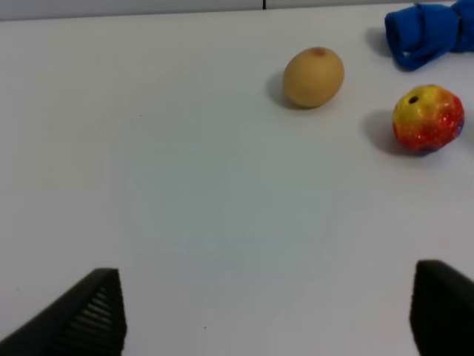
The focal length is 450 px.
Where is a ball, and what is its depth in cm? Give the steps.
Position in the image: (429, 119)
Edge pixels: (404, 95), (450, 142)
Apparent size = √((450 − 404)² + (142 − 95)²) = 66 px
True size ≈ 6.4 cm
Depth = focal length × true size ÷ apparent size = 450 × 6.4 ÷ 66 = 43.6 cm
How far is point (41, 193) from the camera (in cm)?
46.1
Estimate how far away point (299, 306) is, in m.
0.383
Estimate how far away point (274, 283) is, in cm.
39.6
